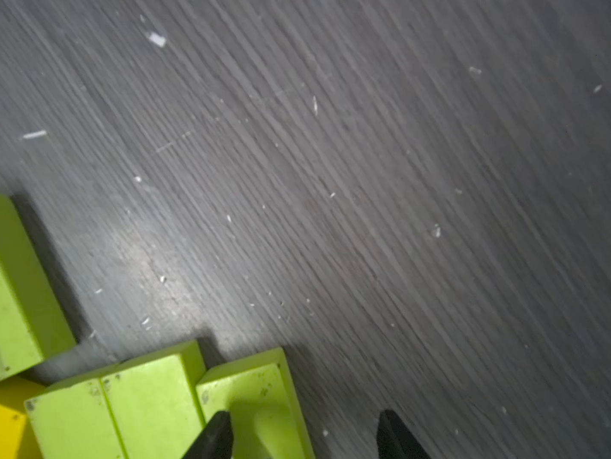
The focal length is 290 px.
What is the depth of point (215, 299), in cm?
10.6
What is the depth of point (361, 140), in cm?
10.0
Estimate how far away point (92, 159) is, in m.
0.10
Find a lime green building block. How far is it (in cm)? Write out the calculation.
Pixel: (72, 419)
Edge pixels: (44, 457), (120, 441)
Apparent size = √((120 - 44)² + (457 - 441)²) = 78 px
Physical size ≈ 2.7 cm
Depth = focal length × physical size / apparent size = 290 × 2.7 / 78 = 10.0 cm
